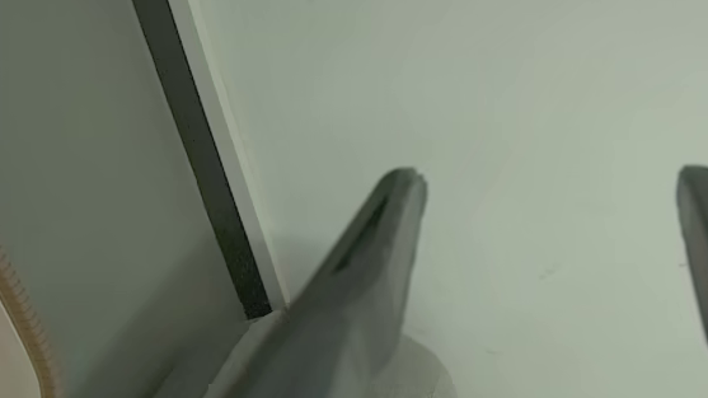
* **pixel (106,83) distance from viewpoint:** 0.703 m
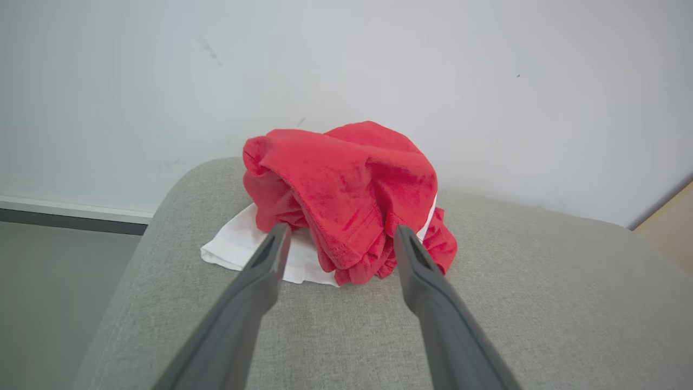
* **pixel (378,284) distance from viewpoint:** 0.229 m
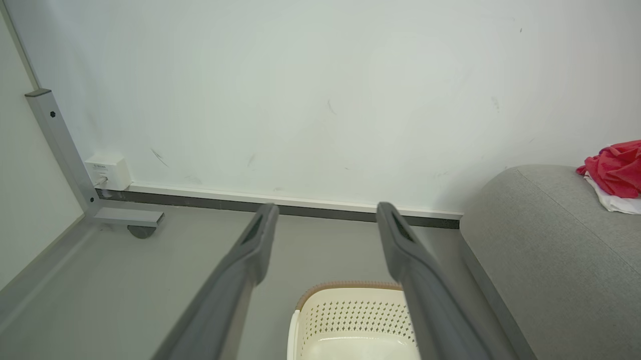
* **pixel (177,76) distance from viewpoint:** 0.582 m
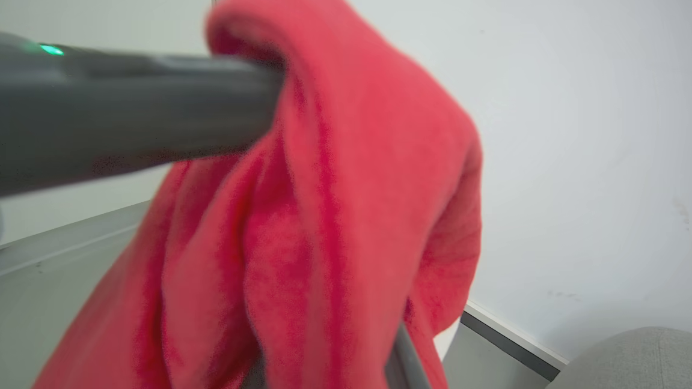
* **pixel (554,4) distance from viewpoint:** 0.450 m
